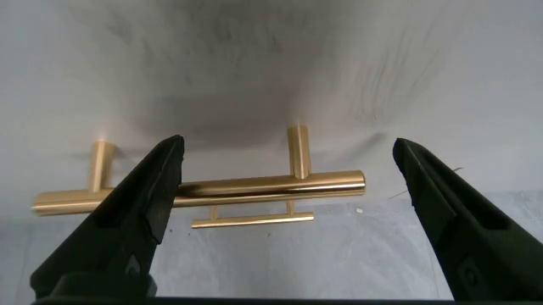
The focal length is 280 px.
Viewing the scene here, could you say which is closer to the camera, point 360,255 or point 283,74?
point 283,74

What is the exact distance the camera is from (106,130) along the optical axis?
0.140 metres

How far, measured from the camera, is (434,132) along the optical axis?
6.73 inches

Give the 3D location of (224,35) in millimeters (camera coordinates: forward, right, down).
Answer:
(87, -14, -37)

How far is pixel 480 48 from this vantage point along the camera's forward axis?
0.336 feet

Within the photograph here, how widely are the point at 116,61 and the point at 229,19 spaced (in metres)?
0.043

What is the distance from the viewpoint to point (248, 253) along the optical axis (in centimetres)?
52.2

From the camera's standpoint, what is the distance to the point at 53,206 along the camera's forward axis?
0.129 m

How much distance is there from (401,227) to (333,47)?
513 mm

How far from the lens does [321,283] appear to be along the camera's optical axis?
498mm

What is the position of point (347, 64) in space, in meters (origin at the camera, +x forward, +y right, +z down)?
(0.106, 0.029, -0.033)

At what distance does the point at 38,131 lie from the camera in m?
0.139

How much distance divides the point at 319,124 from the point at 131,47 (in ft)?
0.317

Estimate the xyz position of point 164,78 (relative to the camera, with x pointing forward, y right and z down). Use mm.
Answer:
(105, -40, -28)

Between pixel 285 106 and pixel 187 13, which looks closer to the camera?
pixel 187 13

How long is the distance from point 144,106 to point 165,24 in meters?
0.050

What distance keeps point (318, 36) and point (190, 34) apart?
0.133ft

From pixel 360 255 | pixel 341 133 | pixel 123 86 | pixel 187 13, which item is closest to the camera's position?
pixel 187 13

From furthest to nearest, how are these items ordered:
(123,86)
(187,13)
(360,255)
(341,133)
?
(360,255)
(341,133)
(123,86)
(187,13)

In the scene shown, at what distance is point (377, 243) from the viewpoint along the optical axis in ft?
1.693

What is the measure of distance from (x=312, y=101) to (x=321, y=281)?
1.497 ft

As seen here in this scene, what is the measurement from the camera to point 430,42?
0.097 metres

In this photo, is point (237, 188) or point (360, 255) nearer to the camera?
point (237, 188)
